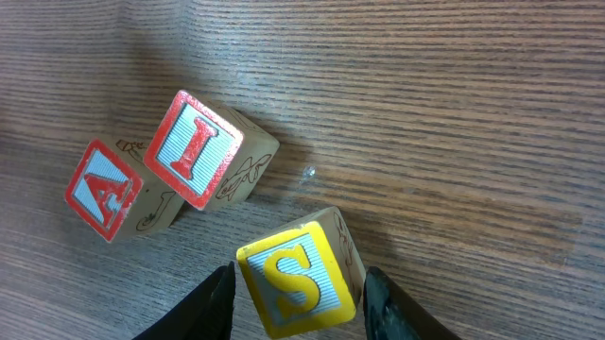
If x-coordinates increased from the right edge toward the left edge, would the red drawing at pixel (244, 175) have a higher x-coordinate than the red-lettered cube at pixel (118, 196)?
no

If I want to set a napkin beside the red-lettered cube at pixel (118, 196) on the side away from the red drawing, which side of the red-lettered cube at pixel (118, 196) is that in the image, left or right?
left

